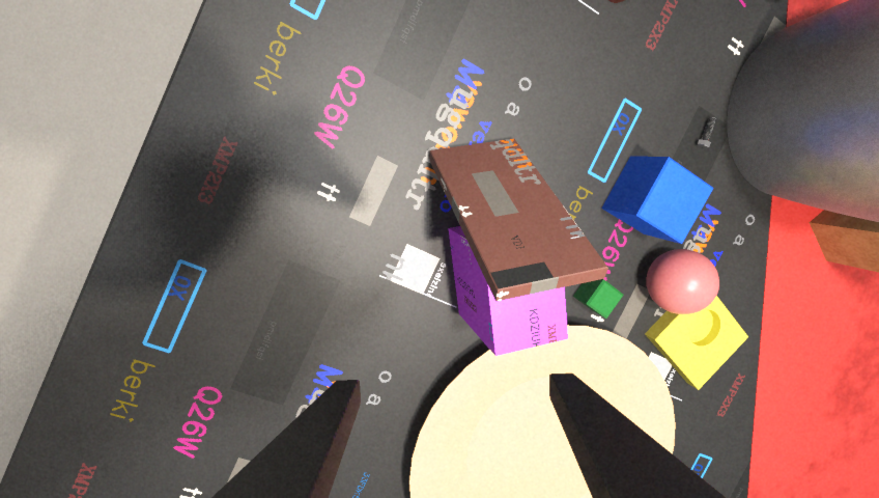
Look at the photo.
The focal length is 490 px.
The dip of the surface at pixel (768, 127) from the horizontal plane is 83°.
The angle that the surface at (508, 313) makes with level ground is 0°.
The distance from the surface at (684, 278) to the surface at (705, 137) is 0.102 m.
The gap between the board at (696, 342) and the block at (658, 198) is 0.061 m.
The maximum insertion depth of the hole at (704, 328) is 0.007 m.
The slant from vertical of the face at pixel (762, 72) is 8°.
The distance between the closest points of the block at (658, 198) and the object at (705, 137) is 0.031 m.
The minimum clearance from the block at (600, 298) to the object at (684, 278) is 0.020 m.
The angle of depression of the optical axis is 72°.
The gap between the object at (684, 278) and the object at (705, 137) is 0.072 m.
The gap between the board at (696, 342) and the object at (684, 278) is 0.007 m.
